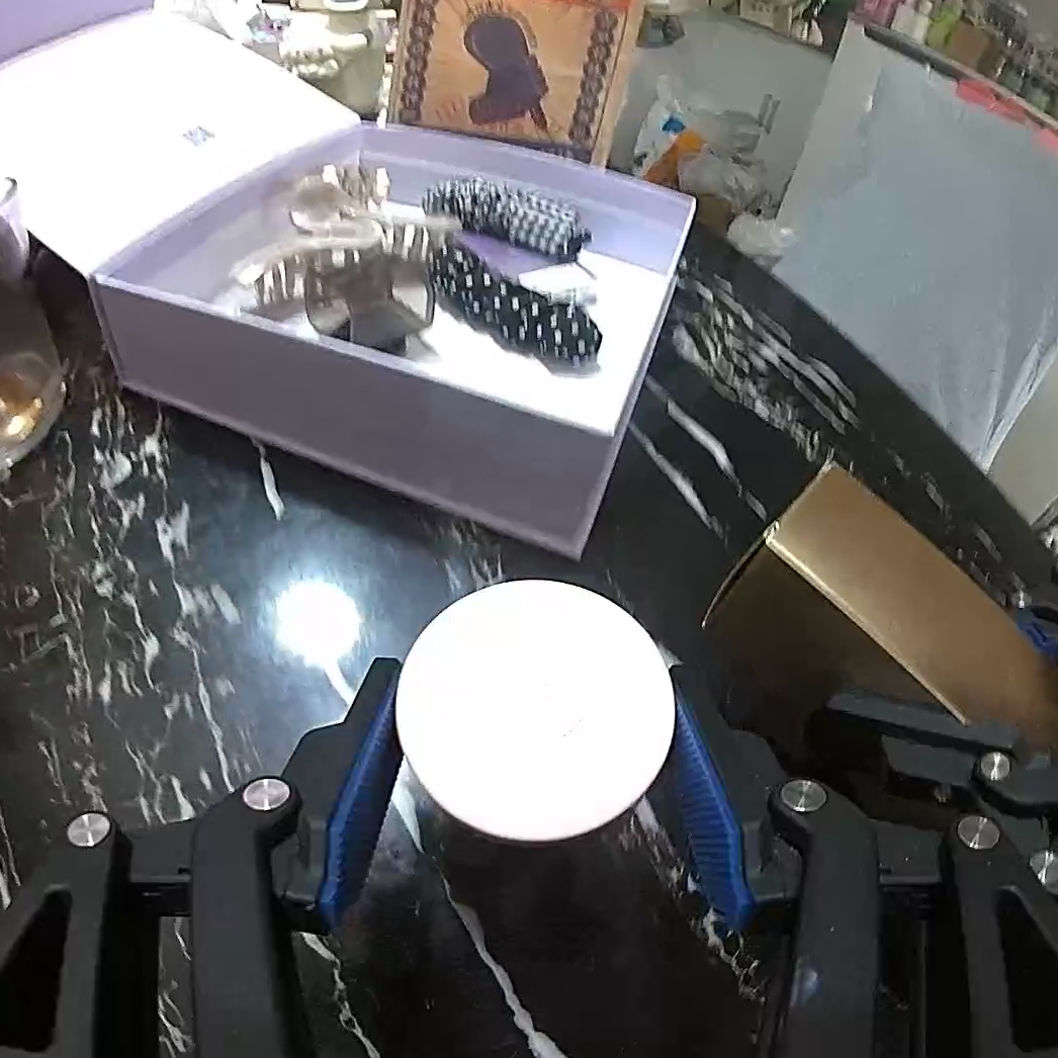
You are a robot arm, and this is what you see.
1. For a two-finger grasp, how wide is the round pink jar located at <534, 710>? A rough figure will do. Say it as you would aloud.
five centimetres
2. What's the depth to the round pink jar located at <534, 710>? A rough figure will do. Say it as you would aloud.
ten centimetres
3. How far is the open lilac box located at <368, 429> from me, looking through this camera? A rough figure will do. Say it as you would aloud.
twenty-one centimetres
